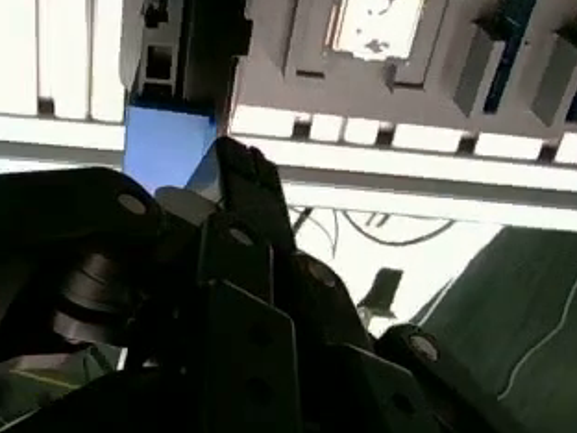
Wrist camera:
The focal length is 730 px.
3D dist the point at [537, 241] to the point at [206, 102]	139 cm
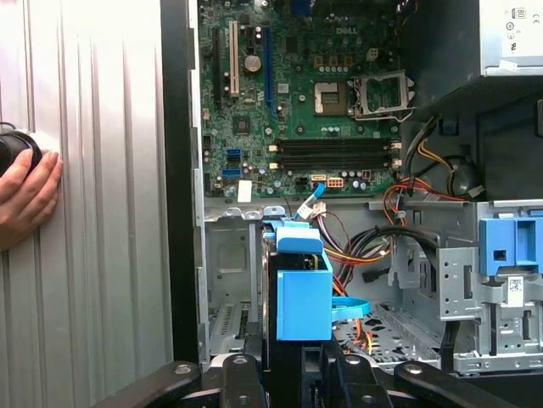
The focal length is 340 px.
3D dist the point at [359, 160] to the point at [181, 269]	26 cm
